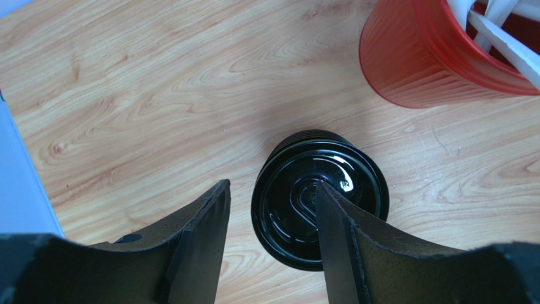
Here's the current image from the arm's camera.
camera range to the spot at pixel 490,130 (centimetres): 23.9
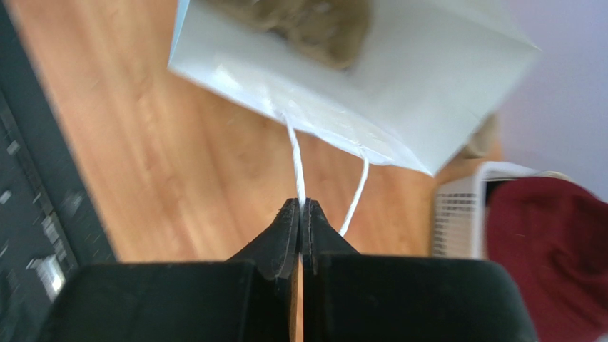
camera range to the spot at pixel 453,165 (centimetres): 57.1
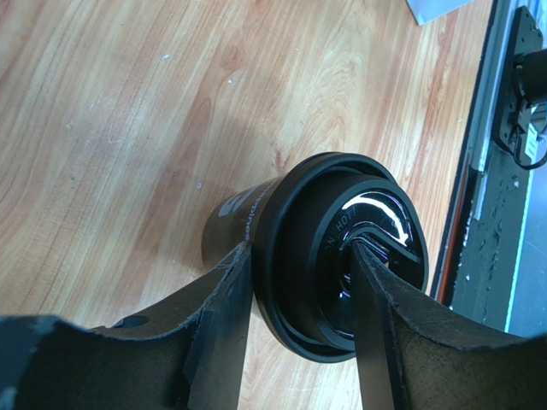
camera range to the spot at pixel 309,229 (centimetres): 12.7
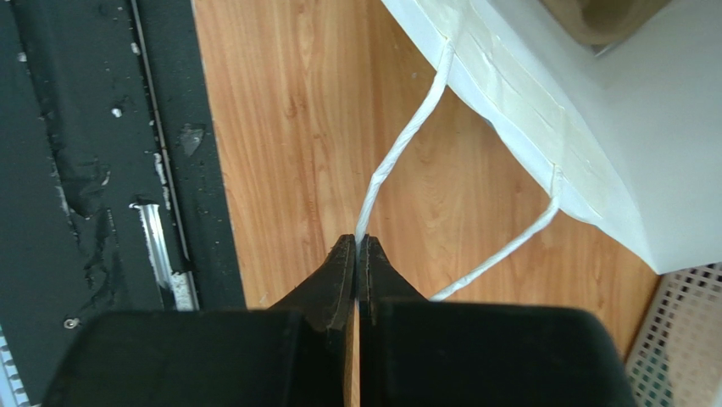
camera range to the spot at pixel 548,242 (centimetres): 36.9
